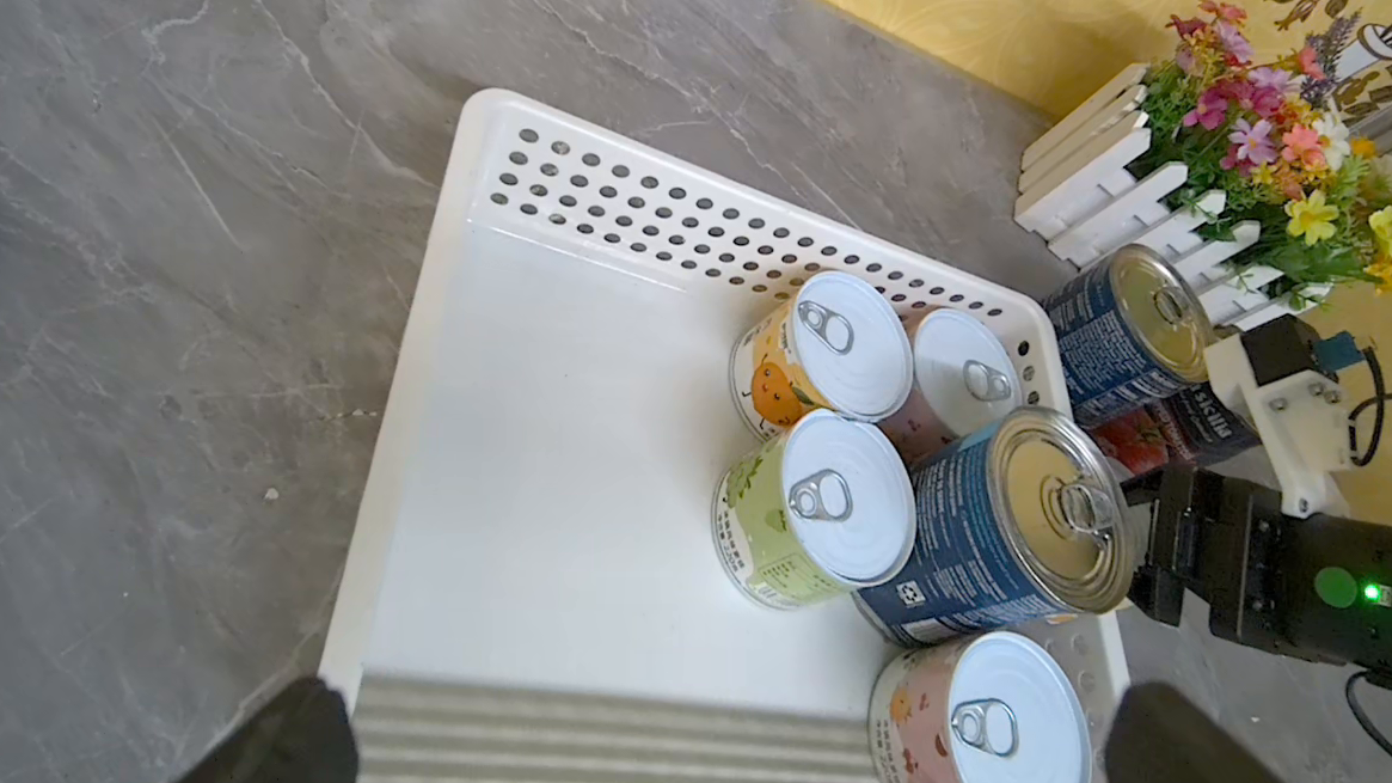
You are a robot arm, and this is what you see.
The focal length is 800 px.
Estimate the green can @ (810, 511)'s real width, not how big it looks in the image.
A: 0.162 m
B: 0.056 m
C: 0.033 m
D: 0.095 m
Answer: D
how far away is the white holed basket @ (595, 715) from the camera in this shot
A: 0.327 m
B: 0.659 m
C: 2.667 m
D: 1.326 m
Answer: A
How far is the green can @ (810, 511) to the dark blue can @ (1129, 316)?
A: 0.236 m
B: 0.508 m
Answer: A
